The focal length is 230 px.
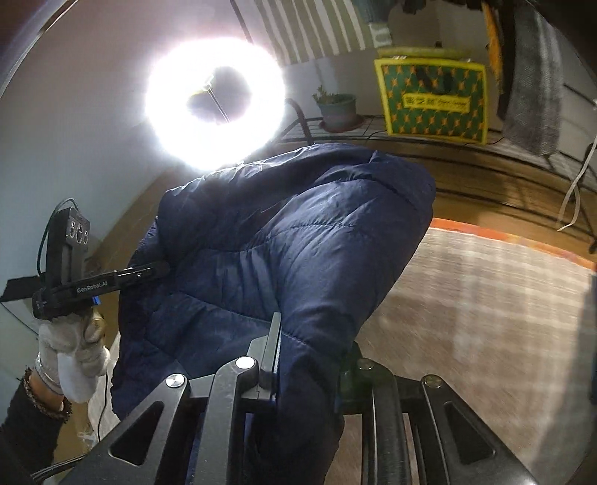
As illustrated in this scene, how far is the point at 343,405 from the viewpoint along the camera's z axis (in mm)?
64

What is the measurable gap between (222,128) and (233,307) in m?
0.44

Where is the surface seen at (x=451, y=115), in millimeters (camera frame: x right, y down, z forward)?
(439, -419, 462)

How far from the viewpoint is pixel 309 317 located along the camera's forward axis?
8.8 centimetres

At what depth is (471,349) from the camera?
0.17 meters

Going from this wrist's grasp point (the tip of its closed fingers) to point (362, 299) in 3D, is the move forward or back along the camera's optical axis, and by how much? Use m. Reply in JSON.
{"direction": "back", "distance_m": 0.034}

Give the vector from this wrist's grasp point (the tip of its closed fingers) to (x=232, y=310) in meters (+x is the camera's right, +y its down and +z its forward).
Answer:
(-0.048, -0.002, 0.021)

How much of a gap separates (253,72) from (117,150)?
7.743 feet

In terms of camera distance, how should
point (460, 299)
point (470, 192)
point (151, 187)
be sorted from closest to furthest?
point (460, 299) → point (470, 192) → point (151, 187)

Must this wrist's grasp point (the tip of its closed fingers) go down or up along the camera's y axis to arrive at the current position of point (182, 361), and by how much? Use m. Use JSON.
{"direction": "down", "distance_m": 0.040}

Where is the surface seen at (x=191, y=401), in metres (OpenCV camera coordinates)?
(-0.036, 0.048, 0.060)

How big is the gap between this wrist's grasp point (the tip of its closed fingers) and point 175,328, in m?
0.11

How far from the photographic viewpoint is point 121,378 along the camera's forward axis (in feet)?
0.51

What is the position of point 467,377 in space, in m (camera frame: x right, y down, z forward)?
(0.160, 0.114, 0.156)

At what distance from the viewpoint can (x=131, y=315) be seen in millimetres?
186

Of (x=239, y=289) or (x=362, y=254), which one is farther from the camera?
(x=239, y=289)

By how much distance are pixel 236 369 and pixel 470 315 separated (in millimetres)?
238

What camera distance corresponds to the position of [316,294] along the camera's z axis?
95mm

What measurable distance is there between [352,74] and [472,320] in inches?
33.13

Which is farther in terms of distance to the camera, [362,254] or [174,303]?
[174,303]

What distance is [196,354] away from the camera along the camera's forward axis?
0.14 metres

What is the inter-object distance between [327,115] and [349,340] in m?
0.87

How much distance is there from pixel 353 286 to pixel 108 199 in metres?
2.72

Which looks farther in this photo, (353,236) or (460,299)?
(460,299)

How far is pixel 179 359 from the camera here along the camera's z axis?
0.15 m

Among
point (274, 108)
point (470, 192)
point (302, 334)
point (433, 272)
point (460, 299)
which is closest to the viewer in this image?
point (302, 334)

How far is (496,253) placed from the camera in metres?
0.22
